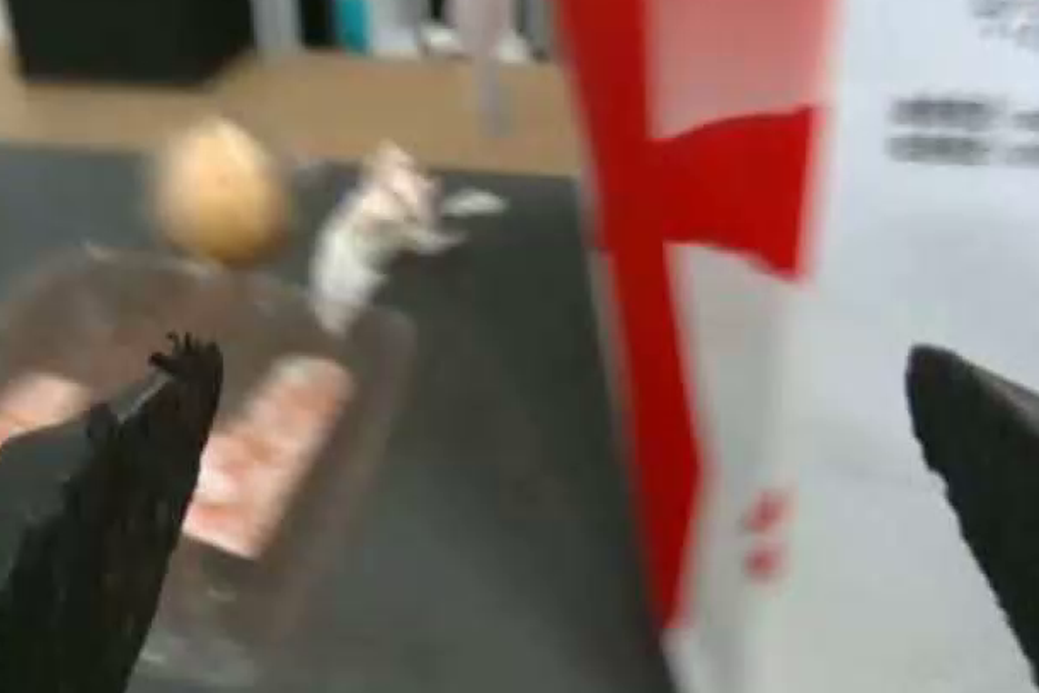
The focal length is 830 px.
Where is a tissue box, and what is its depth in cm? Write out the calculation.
Position in the image: (138, 14)
Endpoints: (5, 5), (249, 5)
Size in pixels = 249 - 5 = 244 px
Physical size ≈ 22.7 cm
Distance = focal length × physical size / size in pixels = 830 × 22.7 / 244 = 77.2 cm
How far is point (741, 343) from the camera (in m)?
0.21
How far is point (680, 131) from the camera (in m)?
0.21
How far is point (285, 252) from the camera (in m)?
0.53
